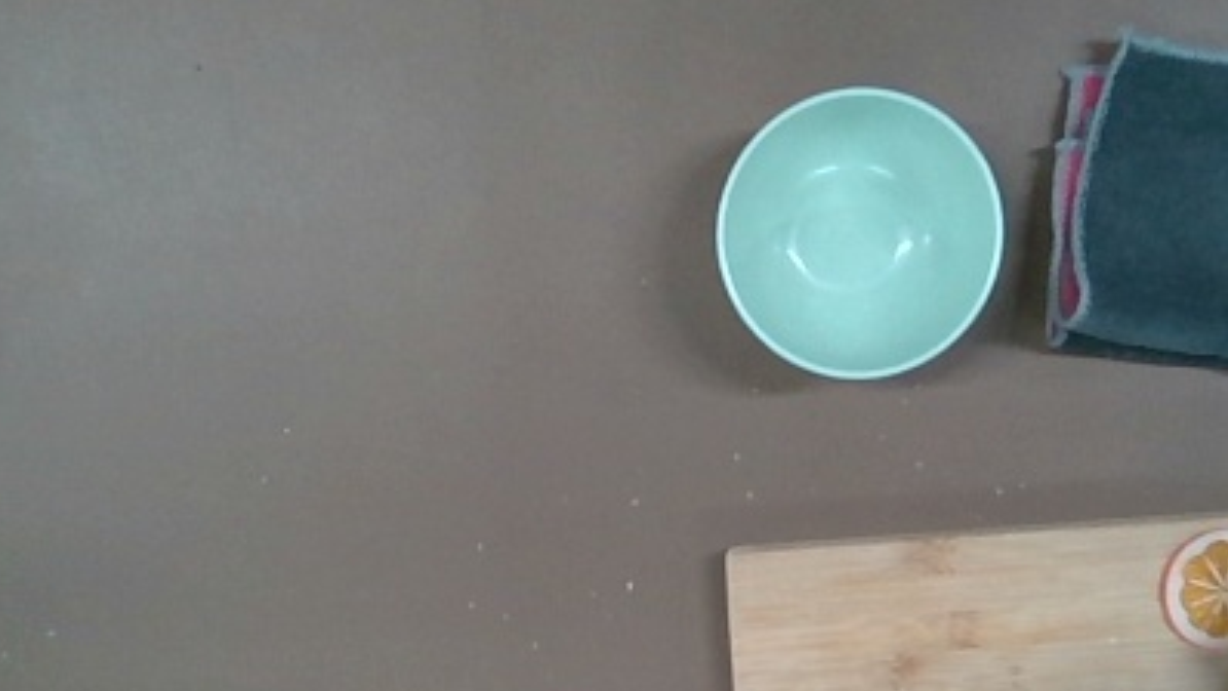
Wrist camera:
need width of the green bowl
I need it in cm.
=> Just about 11.9 cm.
